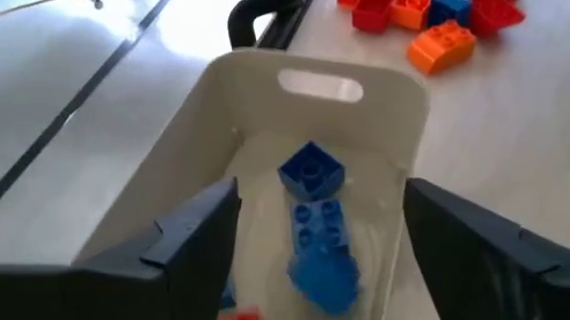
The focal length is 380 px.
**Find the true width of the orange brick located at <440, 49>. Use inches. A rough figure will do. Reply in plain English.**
I'd say 2in.

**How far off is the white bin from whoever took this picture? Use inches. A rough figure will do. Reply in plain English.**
The depth is 11in.

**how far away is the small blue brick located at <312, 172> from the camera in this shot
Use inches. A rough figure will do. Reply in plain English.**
Approximately 10in.

